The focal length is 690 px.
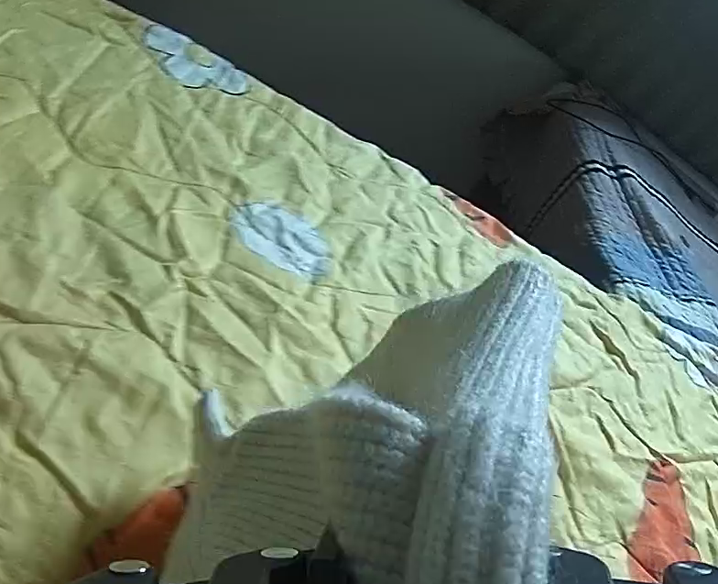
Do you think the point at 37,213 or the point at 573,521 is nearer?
the point at 37,213

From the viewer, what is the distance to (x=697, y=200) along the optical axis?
1.230 metres

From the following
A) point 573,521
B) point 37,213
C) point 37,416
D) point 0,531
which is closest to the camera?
point 0,531

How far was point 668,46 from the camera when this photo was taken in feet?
3.987

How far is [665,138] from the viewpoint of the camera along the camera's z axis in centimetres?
134.4

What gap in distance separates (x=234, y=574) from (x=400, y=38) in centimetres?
133.5

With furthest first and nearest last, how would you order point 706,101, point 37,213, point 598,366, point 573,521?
point 706,101, point 598,366, point 573,521, point 37,213

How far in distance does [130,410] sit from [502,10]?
1169mm

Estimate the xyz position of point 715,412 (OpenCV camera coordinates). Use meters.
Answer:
(0.372, 0.120, 0.638)

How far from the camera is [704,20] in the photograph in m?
1.166

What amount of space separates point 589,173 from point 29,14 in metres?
0.824

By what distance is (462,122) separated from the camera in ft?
4.594

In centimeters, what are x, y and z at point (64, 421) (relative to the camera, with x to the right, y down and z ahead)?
(-13.6, 5.6, 29.0)

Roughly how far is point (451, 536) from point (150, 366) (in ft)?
0.894

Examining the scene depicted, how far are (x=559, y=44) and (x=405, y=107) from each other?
34.3cm

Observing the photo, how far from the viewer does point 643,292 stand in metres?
0.801

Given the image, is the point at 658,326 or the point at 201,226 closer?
the point at 201,226

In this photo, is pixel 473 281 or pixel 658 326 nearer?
pixel 473 281

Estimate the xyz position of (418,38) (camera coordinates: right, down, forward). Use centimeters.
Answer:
(11.1, -50.8, 129.9)

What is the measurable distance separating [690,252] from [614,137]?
261mm

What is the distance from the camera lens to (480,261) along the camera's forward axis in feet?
1.886

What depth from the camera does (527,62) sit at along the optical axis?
1.303 metres

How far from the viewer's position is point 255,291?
41.0cm
